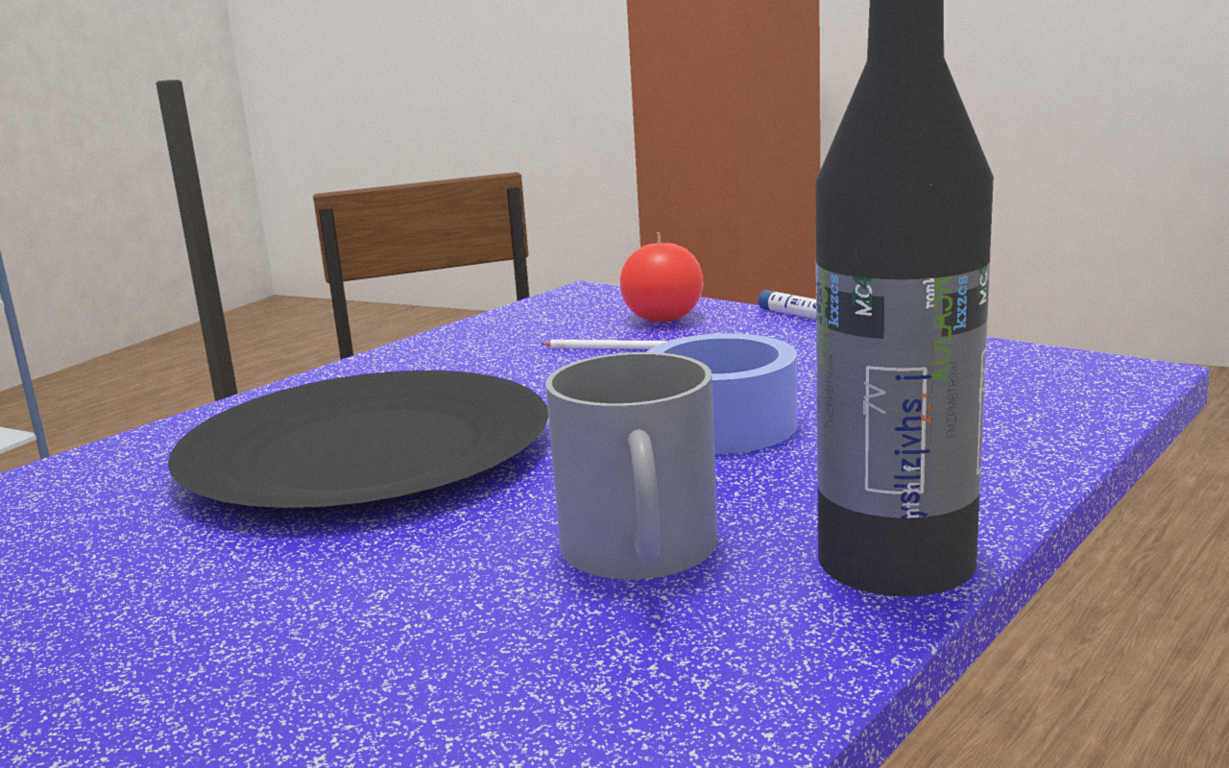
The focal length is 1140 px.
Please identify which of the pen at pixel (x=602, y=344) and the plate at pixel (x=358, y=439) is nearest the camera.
the plate
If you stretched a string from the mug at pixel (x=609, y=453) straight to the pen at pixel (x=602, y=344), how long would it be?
39.1 cm
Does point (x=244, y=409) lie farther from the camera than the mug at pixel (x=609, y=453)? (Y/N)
Y
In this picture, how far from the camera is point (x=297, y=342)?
439.3 cm
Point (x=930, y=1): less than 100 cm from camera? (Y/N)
Y
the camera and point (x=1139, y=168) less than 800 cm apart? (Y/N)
Y
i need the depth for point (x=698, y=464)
55.4 cm
